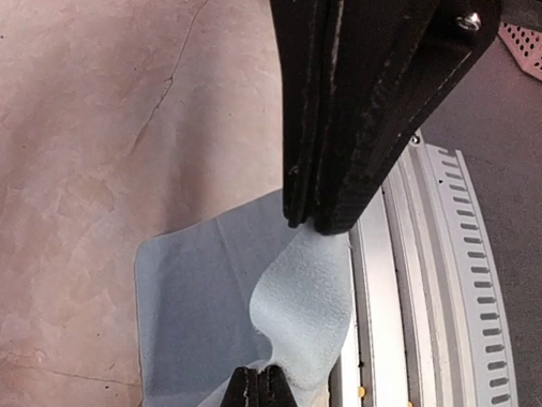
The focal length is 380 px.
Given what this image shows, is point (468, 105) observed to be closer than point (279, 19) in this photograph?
No

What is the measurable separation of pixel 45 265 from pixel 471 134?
334 millimetres

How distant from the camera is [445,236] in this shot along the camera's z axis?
23.2 centimetres

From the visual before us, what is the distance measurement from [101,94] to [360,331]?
0.20 m

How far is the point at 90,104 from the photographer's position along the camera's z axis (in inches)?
8.15

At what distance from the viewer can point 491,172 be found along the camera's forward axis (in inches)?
11.14

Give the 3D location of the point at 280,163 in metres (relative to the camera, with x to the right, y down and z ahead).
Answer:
(0.005, -0.024, 0.226)

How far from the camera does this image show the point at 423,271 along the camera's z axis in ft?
0.70

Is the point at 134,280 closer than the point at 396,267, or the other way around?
the point at 134,280

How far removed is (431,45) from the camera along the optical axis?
0.09 metres

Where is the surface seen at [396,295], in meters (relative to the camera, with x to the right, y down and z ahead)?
(0.071, 0.051, 0.201)

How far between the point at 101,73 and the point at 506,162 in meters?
0.34

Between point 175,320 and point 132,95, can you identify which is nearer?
point 175,320

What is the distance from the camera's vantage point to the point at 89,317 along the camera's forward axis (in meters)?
0.15

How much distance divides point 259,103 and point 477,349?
211mm

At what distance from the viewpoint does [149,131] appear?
0.21 metres

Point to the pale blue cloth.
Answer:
[199,302]

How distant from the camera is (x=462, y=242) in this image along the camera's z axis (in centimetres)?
23.3
